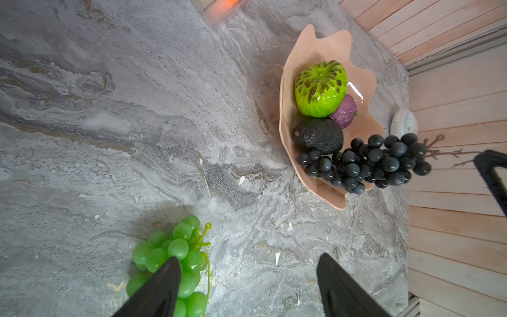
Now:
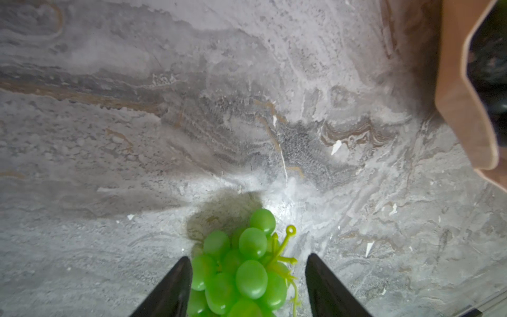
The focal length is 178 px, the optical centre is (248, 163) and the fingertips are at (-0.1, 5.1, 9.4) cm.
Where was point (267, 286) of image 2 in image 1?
[188, 253]
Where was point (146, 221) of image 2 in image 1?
[107, 221]
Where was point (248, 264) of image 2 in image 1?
[176, 240]
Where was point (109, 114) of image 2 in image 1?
[100, 150]
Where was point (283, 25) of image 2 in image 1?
[205, 115]
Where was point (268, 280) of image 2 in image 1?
[188, 250]
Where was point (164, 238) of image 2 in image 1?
[118, 235]
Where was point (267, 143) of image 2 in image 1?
[196, 174]
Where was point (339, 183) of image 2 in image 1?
[247, 204]
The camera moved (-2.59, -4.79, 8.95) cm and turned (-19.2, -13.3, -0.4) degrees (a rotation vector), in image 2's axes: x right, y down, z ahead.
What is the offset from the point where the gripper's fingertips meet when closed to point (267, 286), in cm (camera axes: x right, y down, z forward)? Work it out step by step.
Match in image 1: (188, 253)
Lens distortion: small
With the camera's turn undone = (188, 253) rotated by (19.2, 13.3, 0.4) degrees = (235, 184)
Shift in y = 184 − 286 = -102 px
Pixels from centre = 184 − 163 = 21 px
Depth = (focal length × move down − pixels from centre × move ahead) / shift = (178 × (-4.79) − 21 × 8.95) / (-102) = (-852.62 − 187.95) / (-102) = -1040.57 / (-102) = 10.2 cm
Right of the camera ≈ 1.1 cm
Down from the camera ≈ 6.6 cm
From the fingertips = (right, down, depth) − fingertips = (1.1, 6.6, 10.2) − (-0.1, 5.1, 9.4) = (1.2, 1.5, 0.8) cm
Between the fingers? maybe
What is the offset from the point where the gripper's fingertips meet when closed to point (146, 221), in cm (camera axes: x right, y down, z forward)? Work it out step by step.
Match in image 1: (107, 221)
Lens distortion: small
With the camera's turn undone = (107, 221) rotated by (19.2, 13.3, 0.4) degrees = (169, 155)
Shift in y = 155 − 221 = -66 px
Pixels from centre = 155 − 163 = -8 px
Depth = (focal length × move down − pixels from centre × move ahead) / shift = (178 × (-4.79) − (-8) × 8.95) / (-66) = (-852.62 − (-71.6)) / (-66) = -781.02 / (-66) = 11.8 cm
Right of the camera ≈ -6.7 cm
Down from the camera ≈ 3.6 cm
From the fingertips = (right, down, depth) − fingertips = (-6.7, 3.6, 11.8) − (-0.1, 5.1, 9.4) = (-6.6, -1.5, 2.4) cm
Between the fingers? no
